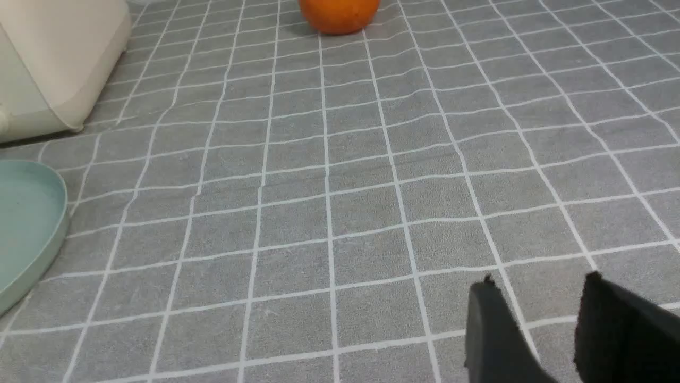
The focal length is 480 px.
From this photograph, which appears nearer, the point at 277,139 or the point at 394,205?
the point at 394,205

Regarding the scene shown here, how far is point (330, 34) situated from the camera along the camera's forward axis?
521 millimetres

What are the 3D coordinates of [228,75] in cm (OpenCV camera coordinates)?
(-12.2, -12.6, 48.7)

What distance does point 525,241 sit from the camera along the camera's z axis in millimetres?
277

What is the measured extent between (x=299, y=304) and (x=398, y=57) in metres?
0.286

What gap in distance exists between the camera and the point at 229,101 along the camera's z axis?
0.449 meters

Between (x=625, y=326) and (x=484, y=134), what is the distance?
10.97 inches

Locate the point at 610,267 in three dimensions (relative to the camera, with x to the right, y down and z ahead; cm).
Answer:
(13.8, 3.6, 25.7)

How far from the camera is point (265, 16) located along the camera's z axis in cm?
58.7

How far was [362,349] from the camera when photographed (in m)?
0.243

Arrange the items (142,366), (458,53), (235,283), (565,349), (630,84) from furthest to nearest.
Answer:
1. (458,53)
2. (630,84)
3. (235,283)
4. (142,366)
5. (565,349)

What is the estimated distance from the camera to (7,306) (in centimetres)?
29.1

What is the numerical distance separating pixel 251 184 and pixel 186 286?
9.5 cm

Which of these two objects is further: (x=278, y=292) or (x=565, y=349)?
(x=278, y=292)

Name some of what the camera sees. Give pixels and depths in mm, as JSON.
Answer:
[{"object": "bread machine", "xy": [58, 58], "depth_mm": 394}, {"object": "plate", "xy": [26, 224], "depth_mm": 348}]

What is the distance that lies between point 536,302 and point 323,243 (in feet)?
0.414

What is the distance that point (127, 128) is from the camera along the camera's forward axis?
43.2 cm

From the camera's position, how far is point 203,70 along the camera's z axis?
1.654 feet
